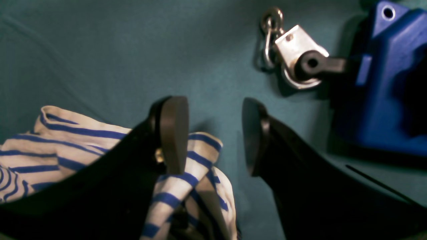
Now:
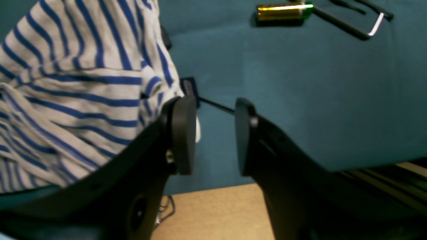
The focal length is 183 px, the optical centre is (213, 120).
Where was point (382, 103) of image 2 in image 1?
out of view
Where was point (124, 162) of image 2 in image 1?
on the gripper
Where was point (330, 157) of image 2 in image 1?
out of view
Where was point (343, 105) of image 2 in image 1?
out of view
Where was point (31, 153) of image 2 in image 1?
out of view
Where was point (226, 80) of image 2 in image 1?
out of view
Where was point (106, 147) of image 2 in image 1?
out of view
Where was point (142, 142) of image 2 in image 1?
on the gripper
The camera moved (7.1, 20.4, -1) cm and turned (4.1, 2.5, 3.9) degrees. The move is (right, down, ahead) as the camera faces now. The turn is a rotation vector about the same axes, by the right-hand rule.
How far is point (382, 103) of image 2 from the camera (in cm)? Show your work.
Match in image 1: out of view, so can't triangulate
Depth by eye ≈ 19.3 cm
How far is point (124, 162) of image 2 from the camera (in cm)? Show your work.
Match in image 1: it moves with the camera, so can't triangulate
Depth by eye ≈ 6.6 cm
